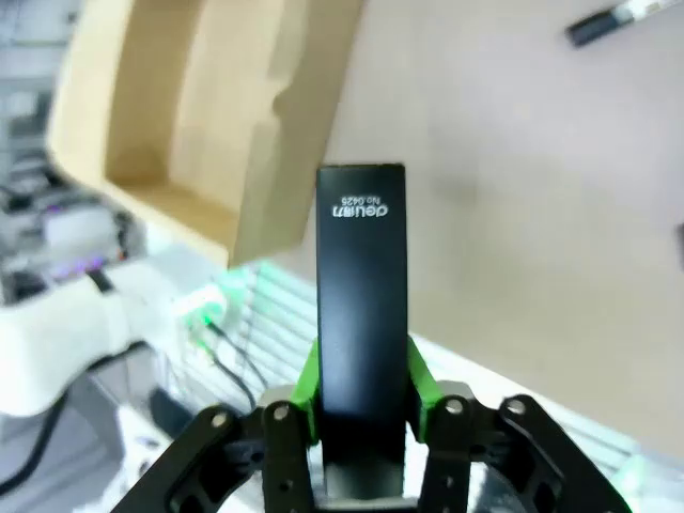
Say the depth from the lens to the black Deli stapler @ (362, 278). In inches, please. About 4.5 in.
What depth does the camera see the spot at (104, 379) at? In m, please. About 2.675 m.
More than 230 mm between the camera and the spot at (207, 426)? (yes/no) No.
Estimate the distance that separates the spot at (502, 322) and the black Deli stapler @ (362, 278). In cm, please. About 18.6 cm.
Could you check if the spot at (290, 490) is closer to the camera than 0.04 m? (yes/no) No.
